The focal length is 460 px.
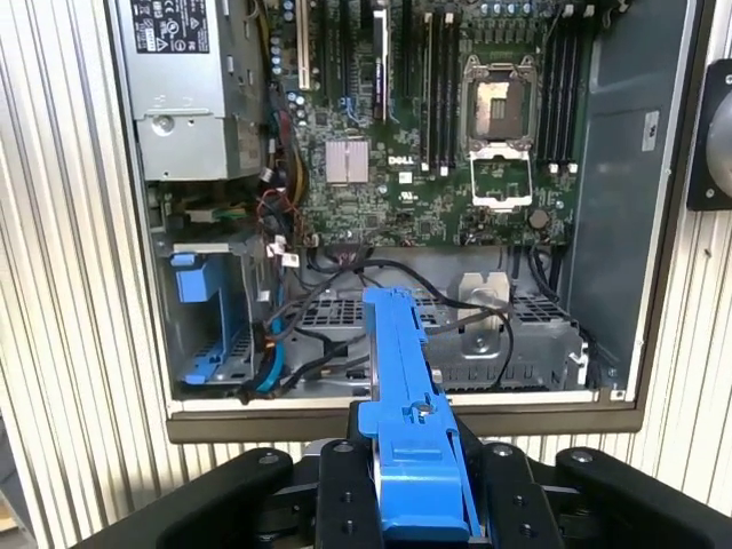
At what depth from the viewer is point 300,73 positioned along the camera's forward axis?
44.3 centimetres

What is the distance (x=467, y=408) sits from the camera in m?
0.390

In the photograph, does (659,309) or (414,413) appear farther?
(659,309)

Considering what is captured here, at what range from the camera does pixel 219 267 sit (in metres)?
0.392

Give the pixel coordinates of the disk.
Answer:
(407, 400)

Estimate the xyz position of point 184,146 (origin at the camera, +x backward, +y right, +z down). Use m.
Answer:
(-0.334, -0.134, -0.099)

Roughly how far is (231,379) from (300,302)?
5.50 inches

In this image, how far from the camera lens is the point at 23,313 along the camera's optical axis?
559 millimetres

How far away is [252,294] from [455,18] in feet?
1.079

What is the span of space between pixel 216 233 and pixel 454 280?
0.231m

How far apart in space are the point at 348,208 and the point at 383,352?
34.6 centimetres

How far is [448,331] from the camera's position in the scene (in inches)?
17.54

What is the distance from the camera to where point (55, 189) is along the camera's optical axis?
0.511 m

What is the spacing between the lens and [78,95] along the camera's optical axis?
0.479 m

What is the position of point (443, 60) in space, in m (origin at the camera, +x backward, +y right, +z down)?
(-0.452, 0.078, -0.222)

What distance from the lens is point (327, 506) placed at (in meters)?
0.088

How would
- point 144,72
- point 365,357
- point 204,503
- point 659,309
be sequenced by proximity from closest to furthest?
point 204,503
point 144,72
point 659,309
point 365,357

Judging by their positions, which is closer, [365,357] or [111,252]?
[365,357]
